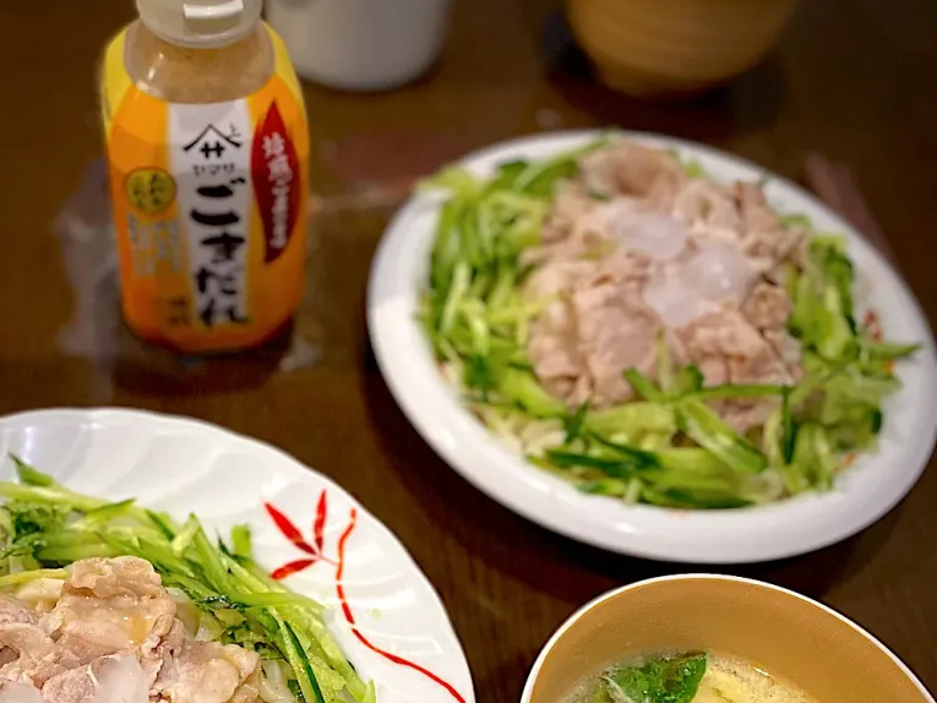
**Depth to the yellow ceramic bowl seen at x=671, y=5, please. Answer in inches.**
Roughly 23.3 inches

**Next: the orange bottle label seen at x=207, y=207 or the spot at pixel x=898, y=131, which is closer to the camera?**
The orange bottle label seen at x=207, y=207

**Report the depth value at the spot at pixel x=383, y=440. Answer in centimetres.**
Roughly 52.9 centimetres

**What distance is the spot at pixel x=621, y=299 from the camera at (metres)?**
Roughly 0.520 metres

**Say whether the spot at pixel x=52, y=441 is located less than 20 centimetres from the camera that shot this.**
No

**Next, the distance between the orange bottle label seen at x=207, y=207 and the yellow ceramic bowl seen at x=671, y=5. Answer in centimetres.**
Roughly 22.8 centimetres

